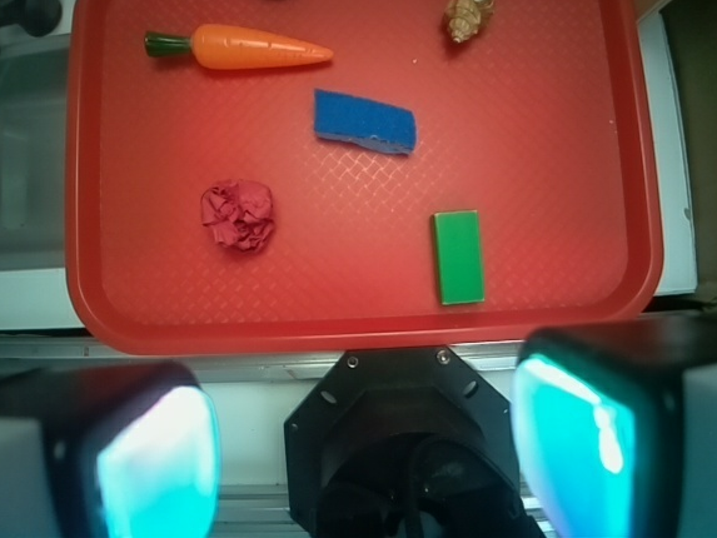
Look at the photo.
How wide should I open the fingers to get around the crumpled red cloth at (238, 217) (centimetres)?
4.4 cm
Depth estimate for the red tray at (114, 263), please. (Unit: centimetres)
27.2 cm
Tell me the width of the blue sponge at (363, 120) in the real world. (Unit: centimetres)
3.2 cm
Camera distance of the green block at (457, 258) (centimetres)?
26.0 cm
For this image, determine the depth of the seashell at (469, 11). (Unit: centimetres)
26.3 cm
